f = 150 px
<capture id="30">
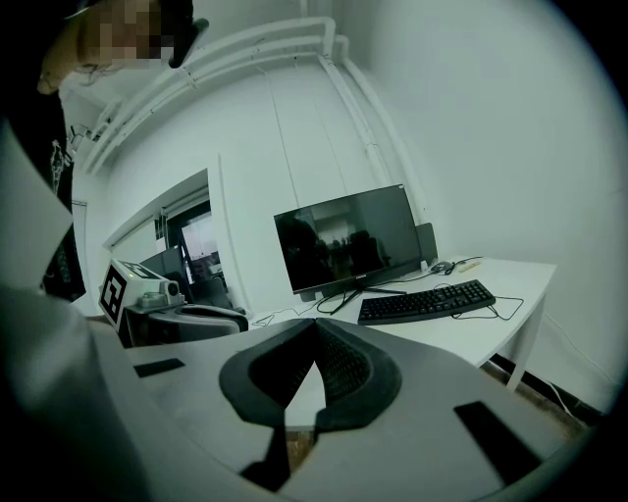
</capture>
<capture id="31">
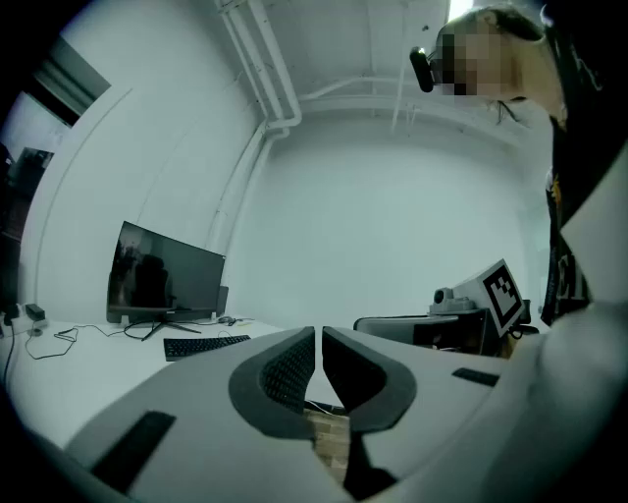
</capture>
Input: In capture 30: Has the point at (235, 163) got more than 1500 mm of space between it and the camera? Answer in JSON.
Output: {"estimate": false}
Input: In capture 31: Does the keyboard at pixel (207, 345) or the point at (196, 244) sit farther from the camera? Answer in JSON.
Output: {"estimate": "point at (196, 244)"}
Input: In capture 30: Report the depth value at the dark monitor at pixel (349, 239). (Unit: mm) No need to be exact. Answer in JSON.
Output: {"estimate_mm": 633}
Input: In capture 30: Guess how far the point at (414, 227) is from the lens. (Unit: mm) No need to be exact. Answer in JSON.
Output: {"estimate_mm": 611}
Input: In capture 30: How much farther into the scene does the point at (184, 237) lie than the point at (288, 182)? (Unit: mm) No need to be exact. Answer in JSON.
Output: {"estimate_mm": 262}
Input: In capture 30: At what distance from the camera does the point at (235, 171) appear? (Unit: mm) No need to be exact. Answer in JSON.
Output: {"estimate_mm": 884}
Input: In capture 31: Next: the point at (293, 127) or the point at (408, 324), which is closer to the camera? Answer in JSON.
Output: {"estimate": "point at (408, 324)"}
